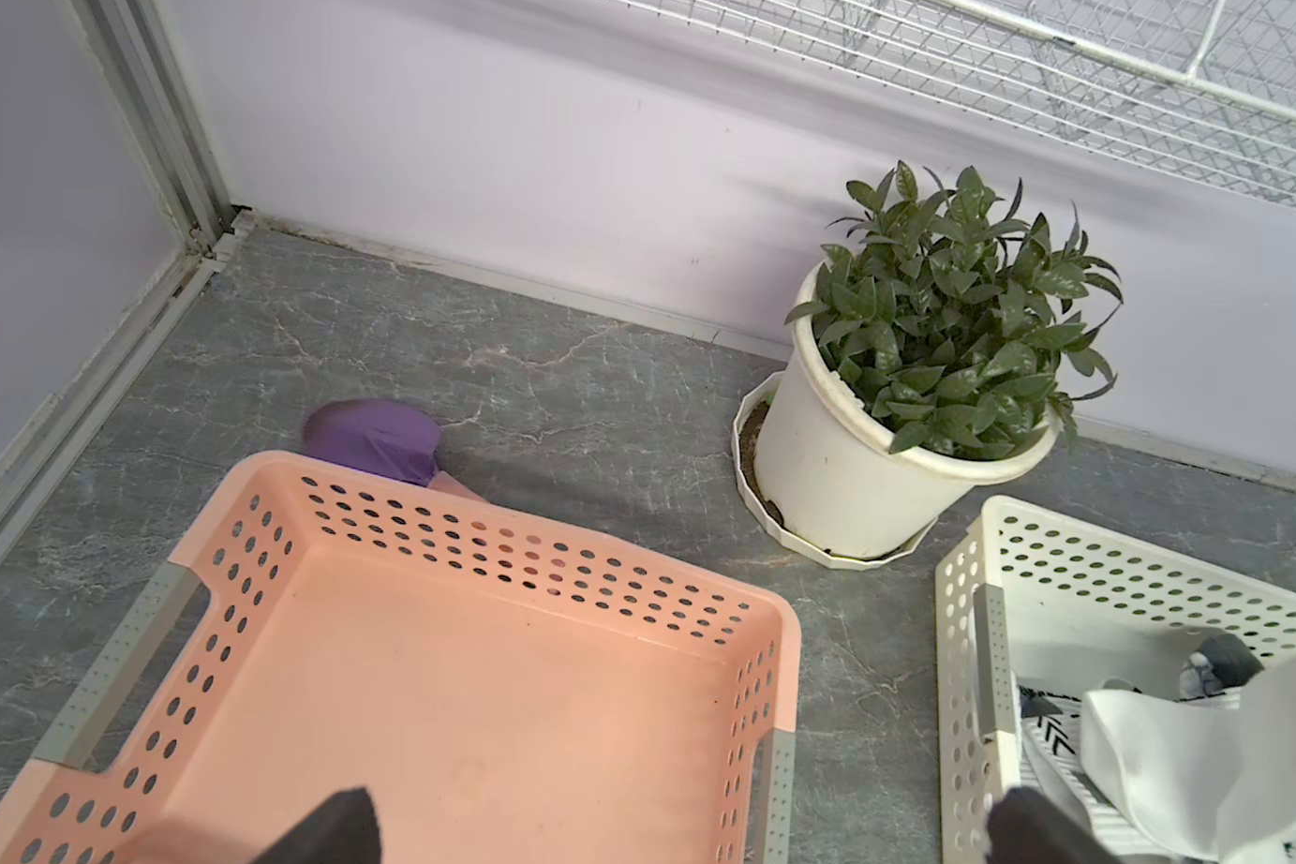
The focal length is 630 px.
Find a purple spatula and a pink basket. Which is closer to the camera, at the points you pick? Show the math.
Purple spatula: at (370, 436), depth: about 41.2 cm
Pink basket: at (484, 540), depth: about 34.9 cm
Comparison: 34.9 < 41.2
Answer: pink basket
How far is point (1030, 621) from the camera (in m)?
0.462
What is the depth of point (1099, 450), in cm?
58.0
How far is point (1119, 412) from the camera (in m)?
0.597
